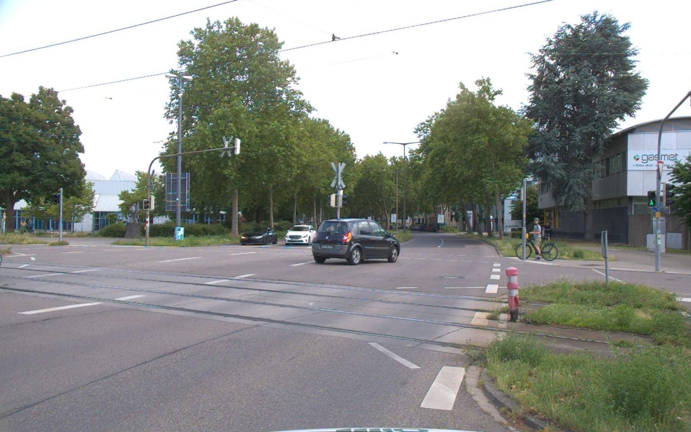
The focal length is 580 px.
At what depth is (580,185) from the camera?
151 ft

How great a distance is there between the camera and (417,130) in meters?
72.5

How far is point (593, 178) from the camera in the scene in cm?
4537

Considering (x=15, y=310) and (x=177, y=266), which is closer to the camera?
(x=15, y=310)

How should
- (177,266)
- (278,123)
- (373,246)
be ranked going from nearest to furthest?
(177,266) < (373,246) < (278,123)

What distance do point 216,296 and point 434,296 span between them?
15.0 feet

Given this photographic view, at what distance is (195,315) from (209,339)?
230 centimetres

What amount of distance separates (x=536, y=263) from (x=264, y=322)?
17.0 meters

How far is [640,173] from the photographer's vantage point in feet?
149

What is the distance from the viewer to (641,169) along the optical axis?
149 ft

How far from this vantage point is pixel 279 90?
5120cm

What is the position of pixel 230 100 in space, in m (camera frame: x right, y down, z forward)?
(-10.43, -9.20, 50.18)

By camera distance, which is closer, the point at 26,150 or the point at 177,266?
the point at 177,266

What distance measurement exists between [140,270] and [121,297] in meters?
6.64

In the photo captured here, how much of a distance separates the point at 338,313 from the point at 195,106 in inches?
1609

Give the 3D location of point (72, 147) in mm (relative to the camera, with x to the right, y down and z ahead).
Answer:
(-25964, -5788, 54177)

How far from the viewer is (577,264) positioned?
76.1 ft

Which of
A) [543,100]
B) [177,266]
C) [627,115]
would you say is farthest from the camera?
[543,100]

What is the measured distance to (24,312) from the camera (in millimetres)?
9293

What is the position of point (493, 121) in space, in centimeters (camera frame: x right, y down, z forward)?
(1114, -680, 4543)

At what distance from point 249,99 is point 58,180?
18.1 meters

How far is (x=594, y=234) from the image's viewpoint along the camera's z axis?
56.9 metres

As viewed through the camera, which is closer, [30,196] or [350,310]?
[350,310]
